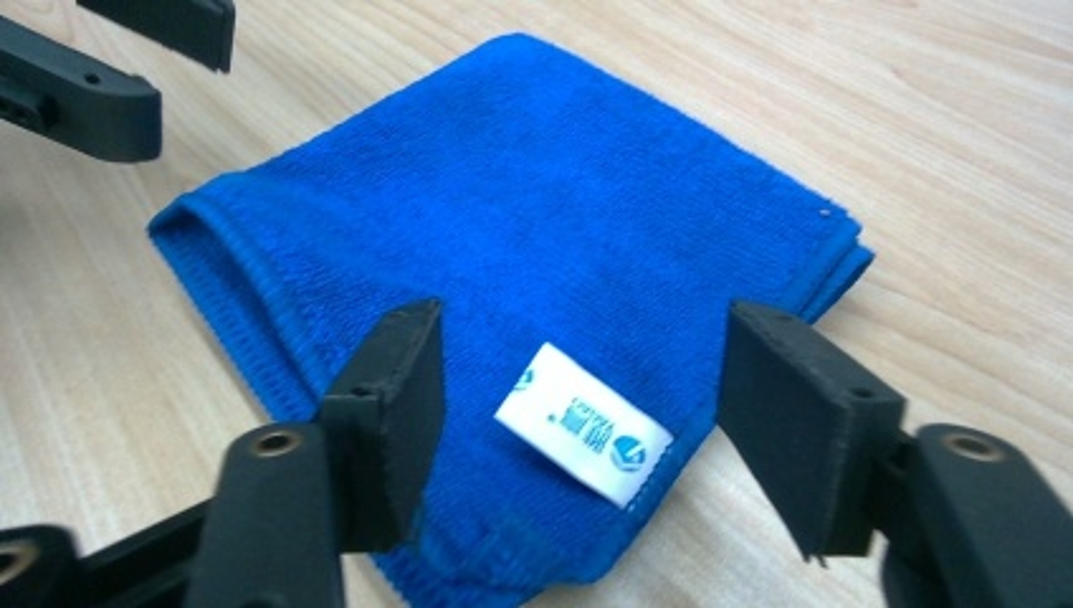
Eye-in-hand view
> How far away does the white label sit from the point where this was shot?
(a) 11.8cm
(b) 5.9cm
a
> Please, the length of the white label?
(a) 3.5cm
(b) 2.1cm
a
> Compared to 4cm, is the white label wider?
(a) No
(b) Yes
a
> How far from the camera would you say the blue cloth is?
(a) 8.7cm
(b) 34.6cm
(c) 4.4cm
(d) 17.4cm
d
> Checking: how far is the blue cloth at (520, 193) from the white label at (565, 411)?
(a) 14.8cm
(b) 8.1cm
b
